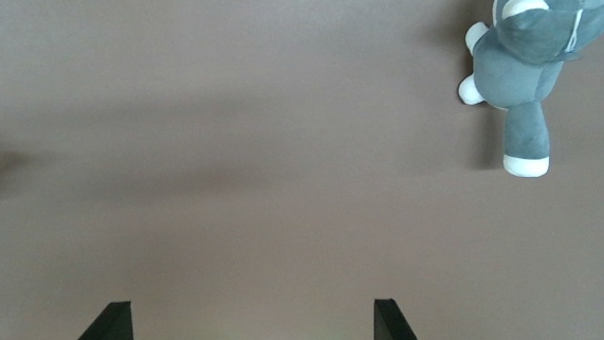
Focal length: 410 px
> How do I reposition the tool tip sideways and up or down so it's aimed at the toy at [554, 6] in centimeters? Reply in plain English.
Translate 29.4 centimetres to the right and 18.3 centimetres up.
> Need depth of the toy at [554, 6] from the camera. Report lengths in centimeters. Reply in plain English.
Depth: 41.5 centimetres.
